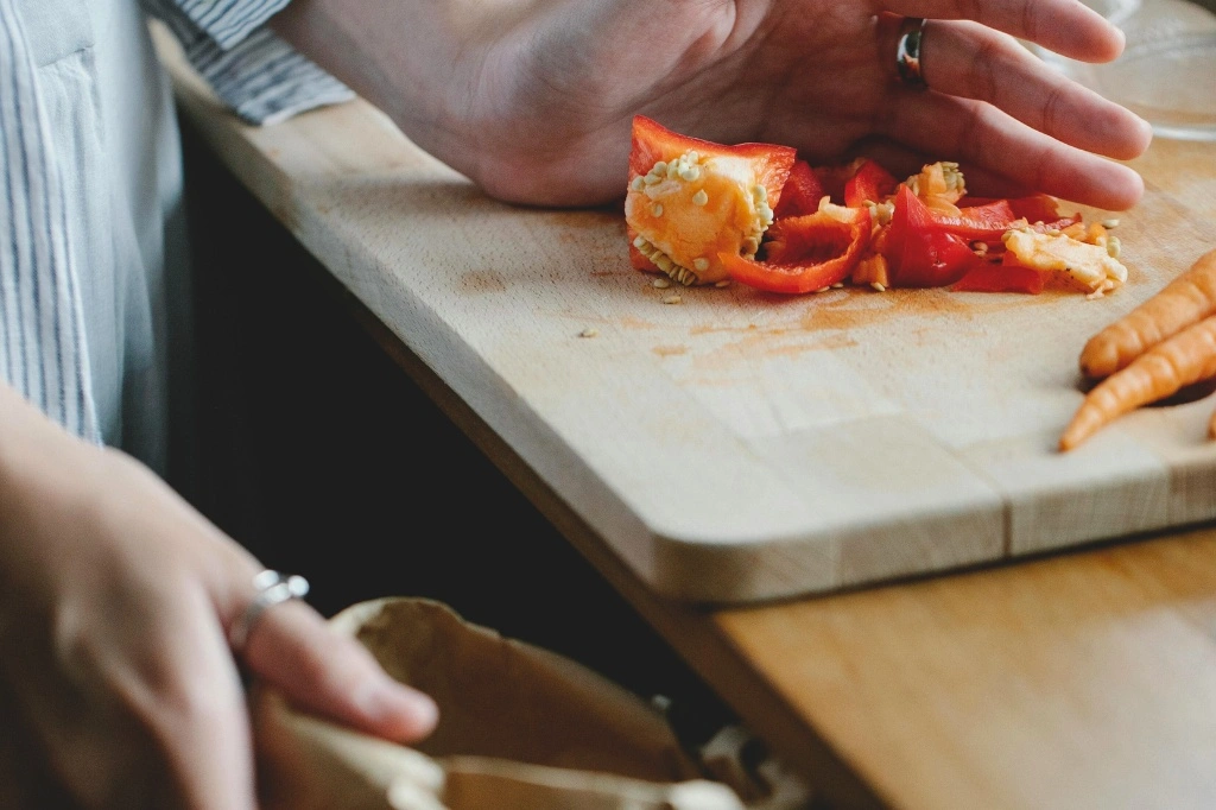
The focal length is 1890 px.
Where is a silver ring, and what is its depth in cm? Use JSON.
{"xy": [265, 600], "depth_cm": 39.1}
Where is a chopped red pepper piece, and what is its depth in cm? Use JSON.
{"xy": [698, 200], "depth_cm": 52.5}
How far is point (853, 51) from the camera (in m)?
0.595
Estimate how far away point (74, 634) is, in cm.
38.1
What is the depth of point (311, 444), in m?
0.696
